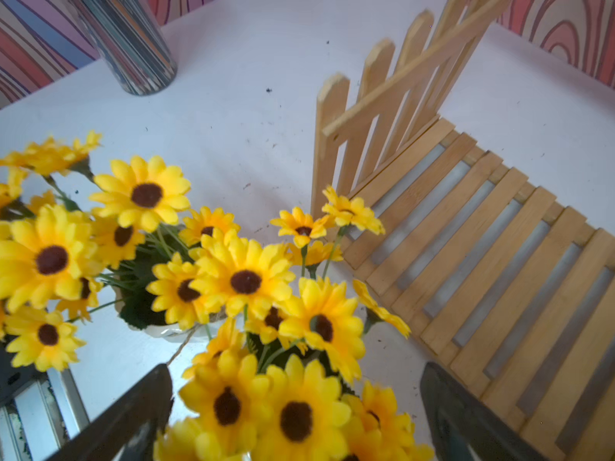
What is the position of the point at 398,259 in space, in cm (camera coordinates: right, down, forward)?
(8.7, 2.6, 25.3)

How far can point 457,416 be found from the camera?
8.0cm

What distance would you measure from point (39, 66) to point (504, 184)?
66.4 cm

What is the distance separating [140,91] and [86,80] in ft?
0.319

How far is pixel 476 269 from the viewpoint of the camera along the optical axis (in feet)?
0.822

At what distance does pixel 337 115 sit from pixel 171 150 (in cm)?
26.1

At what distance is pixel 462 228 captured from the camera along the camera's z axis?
0.874ft

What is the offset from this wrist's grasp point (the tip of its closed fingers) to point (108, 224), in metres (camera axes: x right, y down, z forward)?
(-0.101, -0.053, 0.036)

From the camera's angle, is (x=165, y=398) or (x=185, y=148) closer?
(x=165, y=398)

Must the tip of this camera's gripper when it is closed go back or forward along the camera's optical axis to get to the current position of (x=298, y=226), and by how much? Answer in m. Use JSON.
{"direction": "forward", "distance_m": 0.040}

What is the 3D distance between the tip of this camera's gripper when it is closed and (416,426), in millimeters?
188

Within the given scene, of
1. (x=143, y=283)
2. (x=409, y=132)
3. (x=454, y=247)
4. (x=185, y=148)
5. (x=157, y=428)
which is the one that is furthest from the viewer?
(x=185, y=148)

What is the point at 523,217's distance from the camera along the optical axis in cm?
27.4

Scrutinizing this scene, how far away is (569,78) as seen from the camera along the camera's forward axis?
0.378 meters

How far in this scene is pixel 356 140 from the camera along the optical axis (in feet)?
0.641

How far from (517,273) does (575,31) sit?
1.307 feet

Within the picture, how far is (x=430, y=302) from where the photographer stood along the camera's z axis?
0.249 m

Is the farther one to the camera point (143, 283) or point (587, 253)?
point (587, 253)

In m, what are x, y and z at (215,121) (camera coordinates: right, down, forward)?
(-0.124, -0.136, 0.341)

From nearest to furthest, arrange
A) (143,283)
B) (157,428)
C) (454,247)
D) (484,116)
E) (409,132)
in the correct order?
(157,428), (143,283), (454,247), (409,132), (484,116)

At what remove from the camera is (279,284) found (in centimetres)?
10.3

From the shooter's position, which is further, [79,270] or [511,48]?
[511,48]

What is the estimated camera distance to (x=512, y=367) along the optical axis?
0.220 metres

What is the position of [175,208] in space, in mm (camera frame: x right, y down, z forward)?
(-59, -9, 114)

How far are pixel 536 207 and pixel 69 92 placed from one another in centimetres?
60.9

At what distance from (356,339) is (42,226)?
132 millimetres

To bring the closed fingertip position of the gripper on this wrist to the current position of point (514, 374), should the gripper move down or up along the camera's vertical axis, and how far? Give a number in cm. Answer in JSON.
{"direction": "down", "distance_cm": 6.0}
